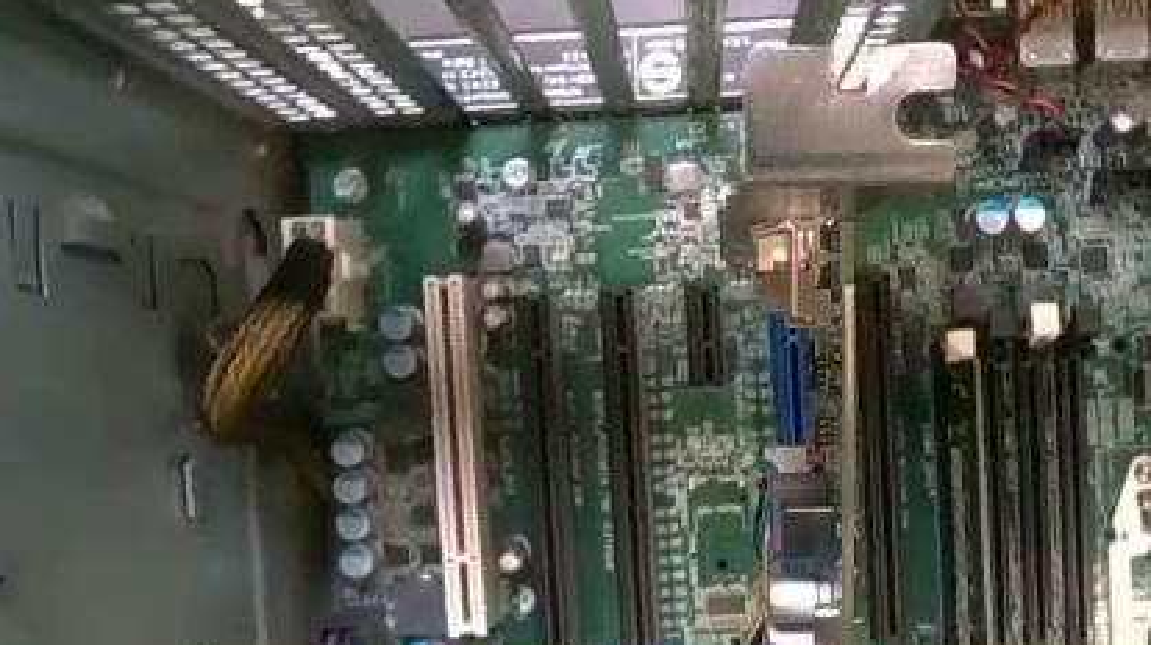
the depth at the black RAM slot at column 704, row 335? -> 263 mm
